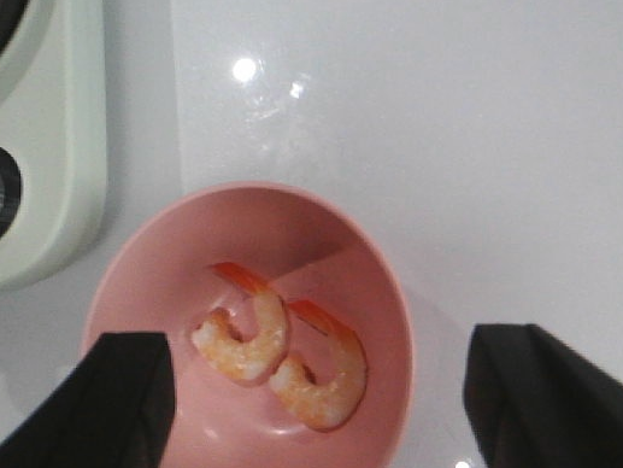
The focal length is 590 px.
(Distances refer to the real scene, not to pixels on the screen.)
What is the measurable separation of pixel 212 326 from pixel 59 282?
0.10 metres

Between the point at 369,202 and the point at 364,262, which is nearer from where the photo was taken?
the point at 364,262

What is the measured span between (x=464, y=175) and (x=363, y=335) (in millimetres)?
86

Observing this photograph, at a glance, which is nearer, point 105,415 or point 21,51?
point 105,415

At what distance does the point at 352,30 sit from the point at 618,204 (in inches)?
5.83

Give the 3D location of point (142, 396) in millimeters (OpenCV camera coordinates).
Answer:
(-25, 24, 88)

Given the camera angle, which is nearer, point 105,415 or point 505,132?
point 105,415

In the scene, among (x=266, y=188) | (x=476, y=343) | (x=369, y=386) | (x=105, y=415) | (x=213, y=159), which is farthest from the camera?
(x=213, y=159)

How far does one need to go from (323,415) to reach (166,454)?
67mm

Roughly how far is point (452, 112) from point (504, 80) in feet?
0.09

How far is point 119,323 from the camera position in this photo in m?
0.25

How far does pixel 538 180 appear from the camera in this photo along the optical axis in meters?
0.26

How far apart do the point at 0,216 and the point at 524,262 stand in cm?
22.9

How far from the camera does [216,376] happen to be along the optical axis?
27.4 centimetres

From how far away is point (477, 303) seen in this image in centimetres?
26.2

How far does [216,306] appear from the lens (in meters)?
0.28

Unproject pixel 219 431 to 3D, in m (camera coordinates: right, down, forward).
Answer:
(-0.041, 0.088, 0.269)

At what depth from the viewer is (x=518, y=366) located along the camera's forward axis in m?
0.10

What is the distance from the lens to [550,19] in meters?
0.27

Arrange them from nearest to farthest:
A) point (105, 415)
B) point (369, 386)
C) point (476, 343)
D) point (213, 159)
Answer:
point (105, 415) → point (476, 343) → point (369, 386) → point (213, 159)

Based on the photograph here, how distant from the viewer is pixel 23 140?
0.27 meters

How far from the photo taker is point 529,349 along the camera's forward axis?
10.1cm

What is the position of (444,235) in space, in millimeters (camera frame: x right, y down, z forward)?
(60, 1, 270)
